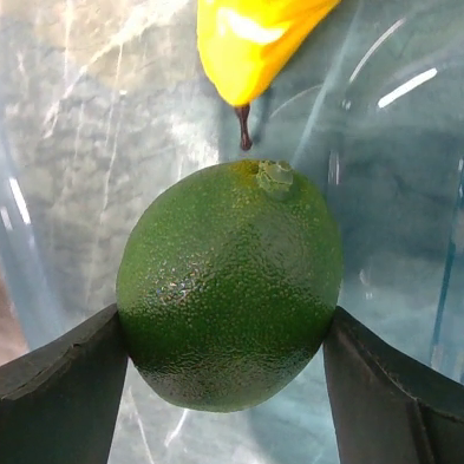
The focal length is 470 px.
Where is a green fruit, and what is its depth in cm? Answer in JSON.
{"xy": [230, 272], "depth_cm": 10.9}
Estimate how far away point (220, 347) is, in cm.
11.4
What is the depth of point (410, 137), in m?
0.148
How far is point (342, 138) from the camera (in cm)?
15.8
